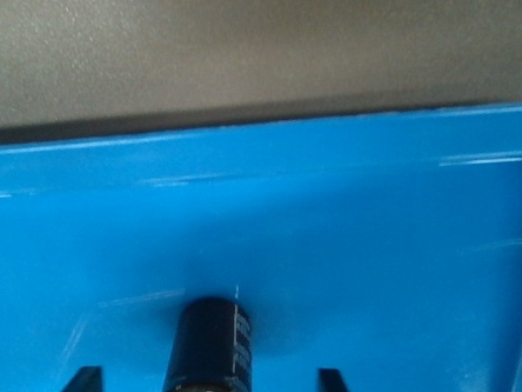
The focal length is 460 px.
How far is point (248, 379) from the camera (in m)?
0.150
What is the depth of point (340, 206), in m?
0.160
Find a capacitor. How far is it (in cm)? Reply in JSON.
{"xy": [208, 366], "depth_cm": 14.5}
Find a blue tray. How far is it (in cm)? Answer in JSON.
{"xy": [328, 212], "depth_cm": 16.1}
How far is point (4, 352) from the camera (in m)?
0.194
